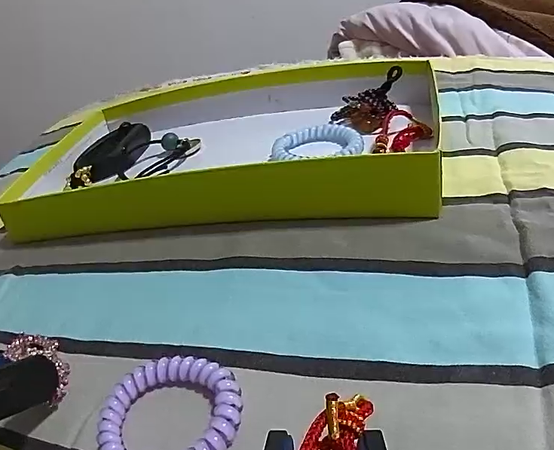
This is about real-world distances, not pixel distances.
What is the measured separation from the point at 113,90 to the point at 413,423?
4.428ft

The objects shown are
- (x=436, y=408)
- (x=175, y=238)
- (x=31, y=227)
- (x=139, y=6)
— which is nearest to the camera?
(x=436, y=408)

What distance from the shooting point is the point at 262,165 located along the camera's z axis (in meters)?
0.210

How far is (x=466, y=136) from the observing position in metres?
0.265

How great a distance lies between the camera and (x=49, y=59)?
1.171 m

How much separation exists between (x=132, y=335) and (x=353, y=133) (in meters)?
0.170

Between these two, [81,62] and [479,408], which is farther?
[81,62]

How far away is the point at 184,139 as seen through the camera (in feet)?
1.046

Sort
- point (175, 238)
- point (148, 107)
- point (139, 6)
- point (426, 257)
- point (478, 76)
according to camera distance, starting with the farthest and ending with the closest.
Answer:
point (139, 6) > point (148, 107) > point (478, 76) > point (175, 238) > point (426, 257)

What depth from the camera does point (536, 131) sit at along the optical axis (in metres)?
0.253

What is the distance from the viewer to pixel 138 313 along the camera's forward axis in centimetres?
19.8

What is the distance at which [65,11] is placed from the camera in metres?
1.113

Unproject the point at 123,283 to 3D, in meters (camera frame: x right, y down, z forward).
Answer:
(-0.076, 0.026, 0.220)

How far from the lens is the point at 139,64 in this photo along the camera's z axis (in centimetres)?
126.0

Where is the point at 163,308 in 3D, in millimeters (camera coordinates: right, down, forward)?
(-50, 35, 197)

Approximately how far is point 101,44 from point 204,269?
1.223 m

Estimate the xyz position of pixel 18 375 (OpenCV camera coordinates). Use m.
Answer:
(-0.096, 0.049, 0.145)

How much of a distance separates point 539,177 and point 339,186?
105 mm

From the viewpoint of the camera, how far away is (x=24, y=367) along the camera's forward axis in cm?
14.9

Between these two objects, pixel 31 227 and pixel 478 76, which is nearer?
pixel 31 227

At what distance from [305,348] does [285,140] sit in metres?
0.156

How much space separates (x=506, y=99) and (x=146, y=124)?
0.285 meters

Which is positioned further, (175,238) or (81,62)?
(81,62)
